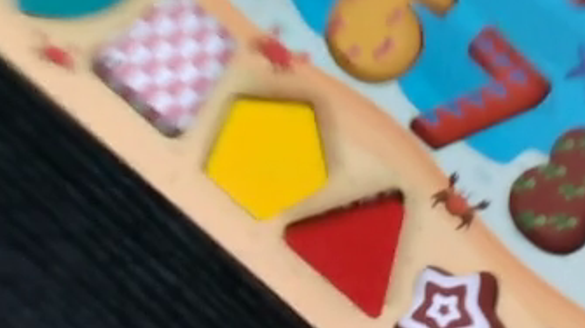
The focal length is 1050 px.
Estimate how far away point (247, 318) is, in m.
0.31
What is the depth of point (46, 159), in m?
0.30
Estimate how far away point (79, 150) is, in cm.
30.5
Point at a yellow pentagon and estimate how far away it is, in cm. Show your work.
Position in the image: (264, 163)
Endpoints: (267, 100), (267, 218)
Apparent span = 218 - 100 = 118 px
True span ≈ 3.5 cm
Distance from the camera = focal length × true span / apparent span = 1050 × 3.5 / 118 = 31.1 cm
